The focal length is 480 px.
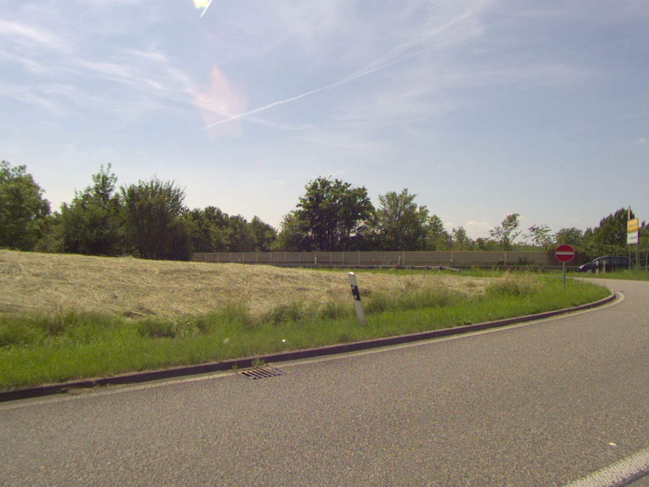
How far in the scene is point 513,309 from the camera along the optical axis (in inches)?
415

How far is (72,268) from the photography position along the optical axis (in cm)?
1099

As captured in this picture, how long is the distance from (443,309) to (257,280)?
527 centimetres

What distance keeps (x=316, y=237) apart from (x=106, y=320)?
52154 mm

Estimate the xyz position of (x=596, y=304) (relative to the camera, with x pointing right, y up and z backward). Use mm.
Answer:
(6813, -1496, -12954)

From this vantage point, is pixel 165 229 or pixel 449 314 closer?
pixel 449 314

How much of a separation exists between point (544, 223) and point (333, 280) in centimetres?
4945

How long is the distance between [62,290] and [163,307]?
207cm

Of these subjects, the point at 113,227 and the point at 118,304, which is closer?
the point at 118,304

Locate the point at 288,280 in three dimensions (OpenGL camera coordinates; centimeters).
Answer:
(-104, -102, -1377)

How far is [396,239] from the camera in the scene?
197 feet

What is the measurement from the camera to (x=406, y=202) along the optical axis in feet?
202

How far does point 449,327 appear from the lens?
346 inches

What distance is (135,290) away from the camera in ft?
33.8

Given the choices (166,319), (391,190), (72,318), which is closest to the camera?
(72,318)

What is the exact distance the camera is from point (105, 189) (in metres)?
38.4

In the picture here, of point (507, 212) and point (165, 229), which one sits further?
point (507, 212)

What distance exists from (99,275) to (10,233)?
33656 millimetres

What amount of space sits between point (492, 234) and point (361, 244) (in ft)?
48.7

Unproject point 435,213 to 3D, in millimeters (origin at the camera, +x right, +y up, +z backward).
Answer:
(13901, 3632, -63123)

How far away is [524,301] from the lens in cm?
1138

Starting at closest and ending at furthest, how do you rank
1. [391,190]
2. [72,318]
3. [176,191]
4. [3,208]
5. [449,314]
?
[72,318]
[449,314]
[3,208]
[176,191]
[391,190]

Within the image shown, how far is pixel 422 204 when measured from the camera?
65883mm
